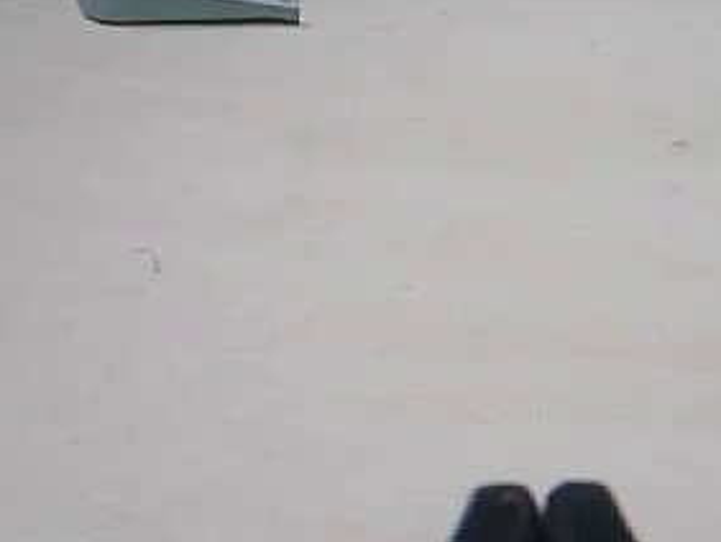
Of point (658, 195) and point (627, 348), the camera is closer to point (627, 348).
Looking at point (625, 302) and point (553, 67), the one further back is point (553, 67).
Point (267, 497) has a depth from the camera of 35.1 cm.
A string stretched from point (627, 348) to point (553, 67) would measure 19.0 cm.
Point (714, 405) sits 36.6 cm from the camera.
